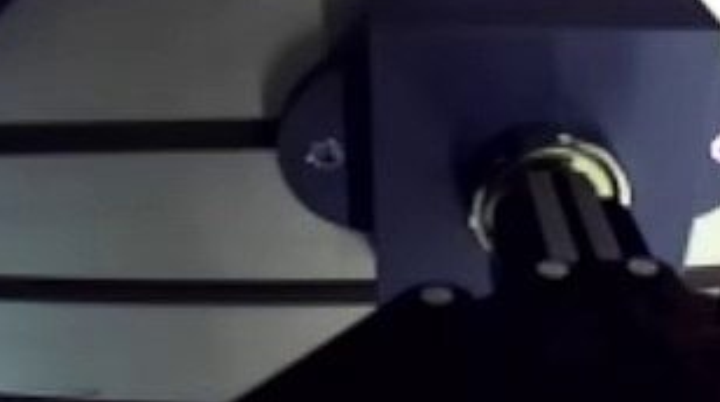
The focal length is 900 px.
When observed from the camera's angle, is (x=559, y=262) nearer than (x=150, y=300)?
Yes

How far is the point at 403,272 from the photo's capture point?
205mm

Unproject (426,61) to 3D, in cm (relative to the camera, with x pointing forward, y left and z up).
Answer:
(17.8, -1.3, 2.8)

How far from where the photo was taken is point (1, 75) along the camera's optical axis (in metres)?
0.209

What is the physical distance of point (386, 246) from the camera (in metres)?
0.202

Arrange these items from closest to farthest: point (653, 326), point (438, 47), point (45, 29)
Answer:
point (653, 326) < point (438, 47) < point (45, 29)

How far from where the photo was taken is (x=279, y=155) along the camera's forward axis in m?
0.208

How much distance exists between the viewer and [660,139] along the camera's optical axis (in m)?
0.187

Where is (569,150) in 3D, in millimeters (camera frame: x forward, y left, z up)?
(181, -43, 10)

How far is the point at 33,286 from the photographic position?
25.1 cm

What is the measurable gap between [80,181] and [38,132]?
0.056ft

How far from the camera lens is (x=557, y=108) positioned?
0.600 feet

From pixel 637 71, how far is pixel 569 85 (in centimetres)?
1.5

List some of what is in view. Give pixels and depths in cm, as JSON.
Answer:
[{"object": "dark-blue housing", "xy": [440, 94], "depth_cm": 18.2}]

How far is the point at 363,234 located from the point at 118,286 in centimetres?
7.4

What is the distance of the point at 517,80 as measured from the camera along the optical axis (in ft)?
0.591

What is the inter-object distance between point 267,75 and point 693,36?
0.096m

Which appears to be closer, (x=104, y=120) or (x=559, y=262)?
(x=559, y=262)
